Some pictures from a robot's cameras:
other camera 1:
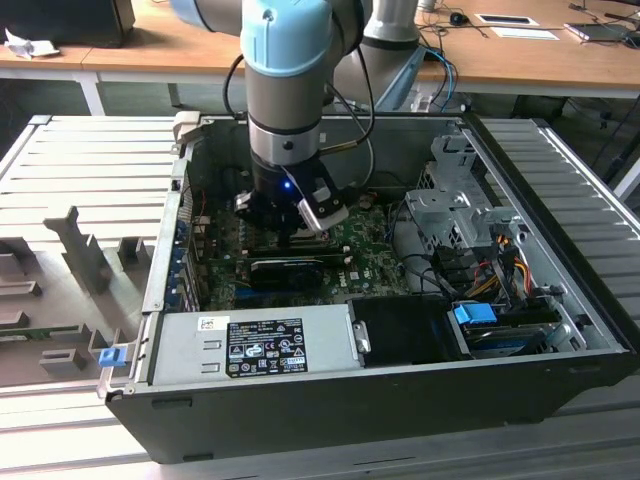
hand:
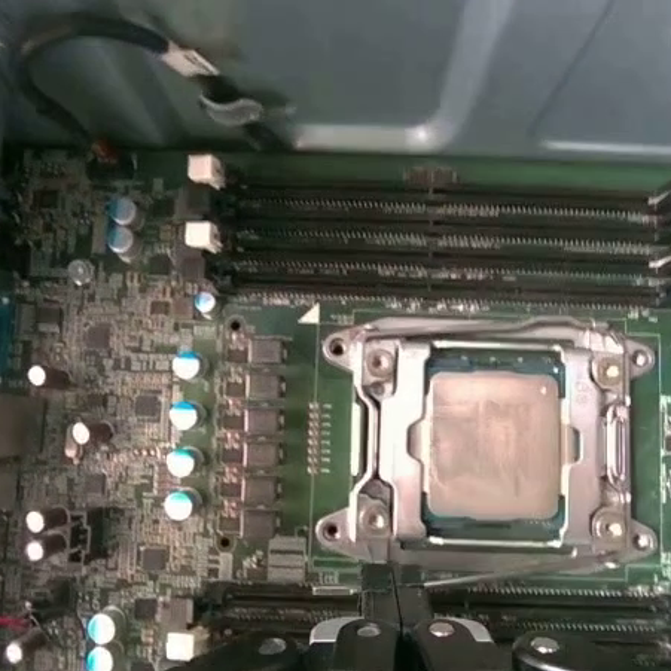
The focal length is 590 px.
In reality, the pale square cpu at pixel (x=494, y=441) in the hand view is 4.1 cm wide.
